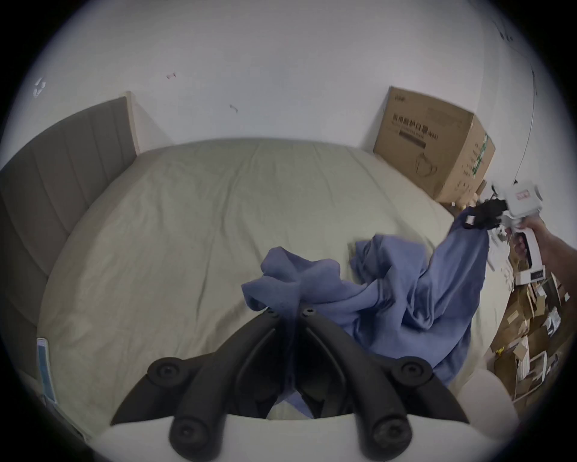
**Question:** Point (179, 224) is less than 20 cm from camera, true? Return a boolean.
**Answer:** False

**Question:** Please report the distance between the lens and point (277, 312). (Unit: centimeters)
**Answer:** Depth: 8.9 cm.

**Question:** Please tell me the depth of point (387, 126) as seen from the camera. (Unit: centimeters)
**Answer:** It's roughly 85.2 cm from the lens.

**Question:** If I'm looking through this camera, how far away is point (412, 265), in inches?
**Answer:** The camera is 8.8 in from point (412, 265).

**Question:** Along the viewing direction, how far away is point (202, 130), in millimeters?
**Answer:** That's 734 mm.

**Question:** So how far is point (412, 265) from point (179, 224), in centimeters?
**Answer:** Just about 45.0 cm.

